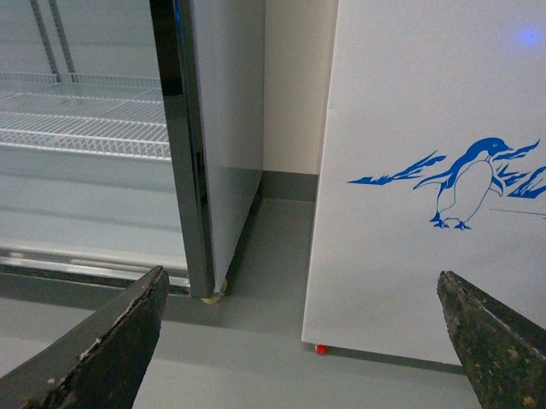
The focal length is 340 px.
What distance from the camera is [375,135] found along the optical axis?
0.401 metres

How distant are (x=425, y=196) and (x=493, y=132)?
0.333ft

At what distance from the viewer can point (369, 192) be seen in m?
0.440

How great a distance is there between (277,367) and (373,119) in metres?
0.489

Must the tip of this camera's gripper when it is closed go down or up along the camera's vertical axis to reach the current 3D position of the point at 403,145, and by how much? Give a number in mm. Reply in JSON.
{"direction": "up", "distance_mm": 97}

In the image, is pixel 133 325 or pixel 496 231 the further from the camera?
pixel 496 231

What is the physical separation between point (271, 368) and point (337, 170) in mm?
417

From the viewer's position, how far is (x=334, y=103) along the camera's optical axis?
39.4 centimetres

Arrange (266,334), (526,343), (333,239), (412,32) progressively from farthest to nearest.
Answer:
(266,334) → (333,239) → (412,32) → (526,343)

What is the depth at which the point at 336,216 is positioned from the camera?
1.541ft

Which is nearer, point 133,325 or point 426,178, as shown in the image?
point 133,325

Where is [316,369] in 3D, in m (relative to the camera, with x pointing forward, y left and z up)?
(0.641, -0.082, -0.303)

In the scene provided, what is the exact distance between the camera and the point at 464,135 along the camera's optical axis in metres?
0.380

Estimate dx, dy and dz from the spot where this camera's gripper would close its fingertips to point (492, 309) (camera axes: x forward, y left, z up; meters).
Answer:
(-0.022, -0.043, -0.002)

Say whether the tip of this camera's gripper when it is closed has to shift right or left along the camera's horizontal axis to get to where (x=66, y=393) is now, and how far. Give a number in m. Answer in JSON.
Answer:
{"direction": "left", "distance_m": 0.045}

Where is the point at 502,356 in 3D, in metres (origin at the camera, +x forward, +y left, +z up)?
(0.075, -0.051, -0.033)

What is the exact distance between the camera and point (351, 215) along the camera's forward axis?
46.3 centimetres

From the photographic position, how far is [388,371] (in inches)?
25.32

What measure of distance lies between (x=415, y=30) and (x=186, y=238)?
0.421 m

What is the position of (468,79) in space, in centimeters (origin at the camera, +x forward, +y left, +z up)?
(35.0, -20.4, 13.5)

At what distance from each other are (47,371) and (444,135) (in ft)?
1.364

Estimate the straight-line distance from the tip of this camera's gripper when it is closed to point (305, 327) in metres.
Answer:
0.541

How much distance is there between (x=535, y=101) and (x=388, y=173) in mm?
161

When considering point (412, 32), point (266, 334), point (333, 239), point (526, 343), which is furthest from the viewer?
point (266, 334)

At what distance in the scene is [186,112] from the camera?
424mm

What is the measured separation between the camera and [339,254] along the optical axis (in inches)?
19.74

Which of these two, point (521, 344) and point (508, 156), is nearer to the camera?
point (521, 344)
